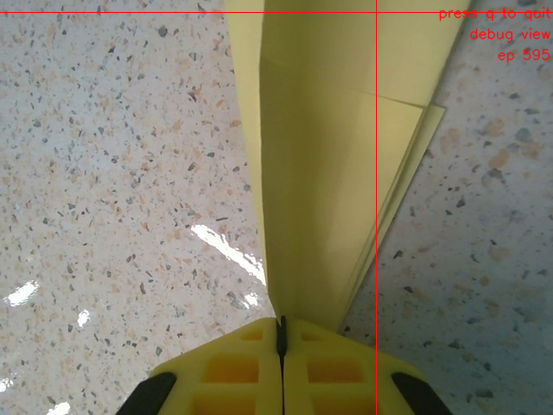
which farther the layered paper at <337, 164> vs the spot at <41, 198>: spot at <41, 198>
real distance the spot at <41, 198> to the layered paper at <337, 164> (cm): 12.5
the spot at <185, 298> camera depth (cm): 11.3
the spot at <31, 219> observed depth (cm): 14.3
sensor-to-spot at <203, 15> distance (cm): 10.2
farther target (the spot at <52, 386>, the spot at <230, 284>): spot at <52, 386>
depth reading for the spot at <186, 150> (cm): 10.8
